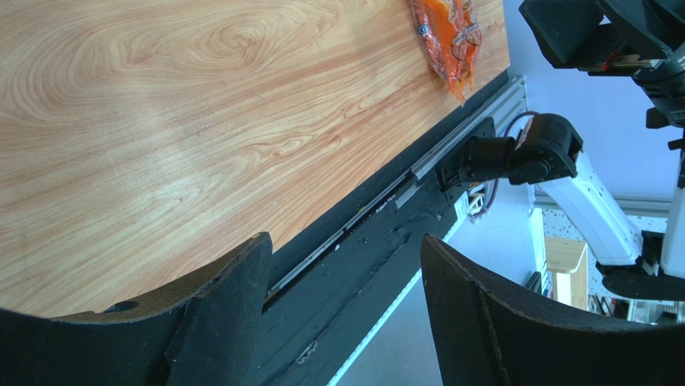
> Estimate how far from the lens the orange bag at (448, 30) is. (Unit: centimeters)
The depth is 41.4 cm.
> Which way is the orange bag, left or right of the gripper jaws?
Pretty sure it's right.
